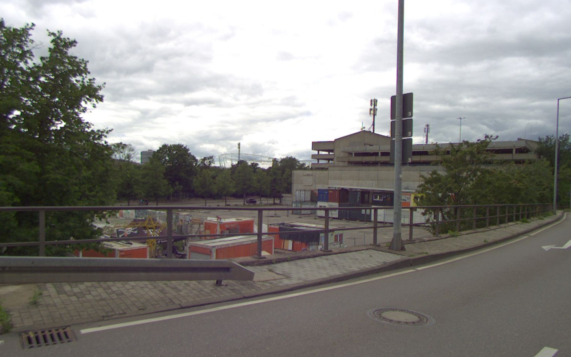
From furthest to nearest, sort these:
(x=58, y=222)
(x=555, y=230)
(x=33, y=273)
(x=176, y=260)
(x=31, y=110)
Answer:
(x=176, y=260) → (x=33, y=273) → (x=555, y=230) → (x=58, y=222) → (x=31, y=110)

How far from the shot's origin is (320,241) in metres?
35.2

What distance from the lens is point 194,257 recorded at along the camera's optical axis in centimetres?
2393

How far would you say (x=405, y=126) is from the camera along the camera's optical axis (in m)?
10.1

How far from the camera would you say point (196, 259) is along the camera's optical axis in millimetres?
23844

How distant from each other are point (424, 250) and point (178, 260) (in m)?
26.1

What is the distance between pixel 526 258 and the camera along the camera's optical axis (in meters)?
10.7

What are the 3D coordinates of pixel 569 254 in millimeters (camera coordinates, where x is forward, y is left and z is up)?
(11707, -7925, -2084)

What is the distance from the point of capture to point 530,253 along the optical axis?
1176 centimetres

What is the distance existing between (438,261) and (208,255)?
15597 mm

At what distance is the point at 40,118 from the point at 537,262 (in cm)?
1725

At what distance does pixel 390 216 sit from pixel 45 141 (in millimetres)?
65953

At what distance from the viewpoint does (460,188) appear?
2533cm

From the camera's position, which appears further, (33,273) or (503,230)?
(33,273)

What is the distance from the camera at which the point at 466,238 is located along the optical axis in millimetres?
13583

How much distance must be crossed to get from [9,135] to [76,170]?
267cm

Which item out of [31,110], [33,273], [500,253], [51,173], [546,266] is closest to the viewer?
[546,266]

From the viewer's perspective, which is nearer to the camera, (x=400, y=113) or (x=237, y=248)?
(x=400, y=113)

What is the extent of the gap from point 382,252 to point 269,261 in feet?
53.6

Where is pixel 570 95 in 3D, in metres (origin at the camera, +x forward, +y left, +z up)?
(40.50, -27.22, 7.65)

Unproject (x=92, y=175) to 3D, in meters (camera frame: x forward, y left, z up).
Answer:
(17.39, 9.03, 0.12)

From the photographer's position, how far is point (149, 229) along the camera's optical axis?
29.9 meters

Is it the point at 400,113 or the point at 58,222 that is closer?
the point at 400,113
